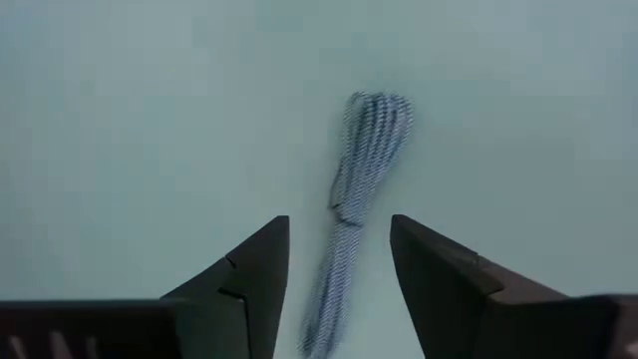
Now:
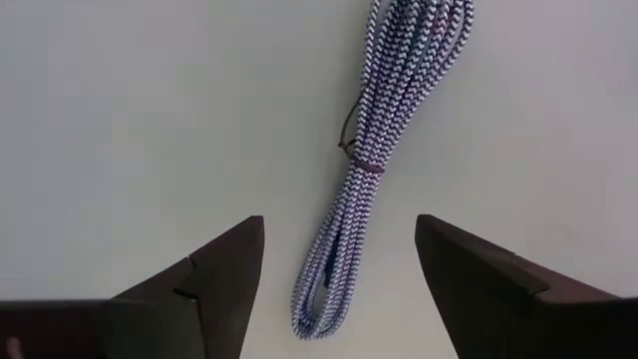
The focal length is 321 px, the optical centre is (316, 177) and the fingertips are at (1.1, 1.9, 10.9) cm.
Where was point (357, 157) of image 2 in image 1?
[342, 216]
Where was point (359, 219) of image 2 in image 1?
[347, 260]
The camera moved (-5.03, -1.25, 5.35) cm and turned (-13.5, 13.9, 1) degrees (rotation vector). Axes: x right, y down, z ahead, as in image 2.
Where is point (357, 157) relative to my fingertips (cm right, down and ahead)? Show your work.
Same point in image 1: (342, 216)
Lens distortion: small
Corrected for the turn = (342, 216) rotated by (13.5, -13.9, -1) degrees = (263, 140)
Parallax in x = 263 - 357 = -94 px
Pixels from centre = 263 - 316 = -53 px
Depth = (focal length * move right - pixels from centre * move ahead) / parallax = (321 * (-5.03) - (-53) * 5.35) / (-94) = (-1614.63 - (-283.55)) / (-94) = -1331.08 / (-94) = 14.2 cm
Right of the camera = (x - centre x) * depth / focal length = (357 - 316) * 14.2 / 321 = 1.8 cm
Down from the camera = (y - centre y) * depth / focal length = (157 - 177) * 14.2 / 321 = -0.9 cm
From the fingertips = (right, down, depth) - fingertips = (1.8, -0.9, 14.2) - (1.1, 1.9, 10.9) = (0.7, -2.8, 3.3) cm
If I closed now, would that point be between the fingertips? no
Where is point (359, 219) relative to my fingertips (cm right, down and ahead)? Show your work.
Same point in image 1: (347, 260)
Lens distortion: small
Corrected for the turn = (347, 260) rotated by (13.5, -13.9, -1) degrees = (269, 183)
Parallax in x = 269 - 359 = -90 px
Pixels from centre = 269 - 316 = -47 px
Depth = (focal length * move right - pixels from centre * move ahead) / parallax = (321 * (-5.03) - (-47) * 5.35) / (-90) = (-1614.63 - (-251.45)) / (-90) = -1363.18 / (-90) = 15.1 cm
Right of the camera = (x - centre x) * depth / focal length = (359 - 316) * 15.1 / 321 = 2.0 cm
Down from the camera = (y - centre y) * depth / focal length = (219 - 177) * 15.1 / 321 = 2.0 cm
From the fingertips = (right, down, depth) - fingertips = (2.0, 2.0, 15.1) - (1.1, 1.9, 10.9) = (0.9, 0.1, 4.2) cm
If I closed now, would that point be between the fingertips? no
